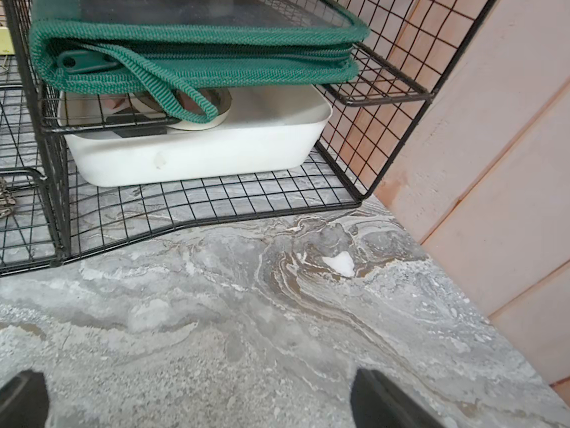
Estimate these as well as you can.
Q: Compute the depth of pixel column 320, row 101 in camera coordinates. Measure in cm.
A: 24.3 cm
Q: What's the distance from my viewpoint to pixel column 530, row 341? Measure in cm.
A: 30.7 cm
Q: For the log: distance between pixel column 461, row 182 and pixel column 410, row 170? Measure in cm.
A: 4.6 cm
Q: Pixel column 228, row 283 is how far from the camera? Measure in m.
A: 0.216 m
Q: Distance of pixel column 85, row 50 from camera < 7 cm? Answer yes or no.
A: no
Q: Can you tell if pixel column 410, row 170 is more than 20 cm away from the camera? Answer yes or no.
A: yes
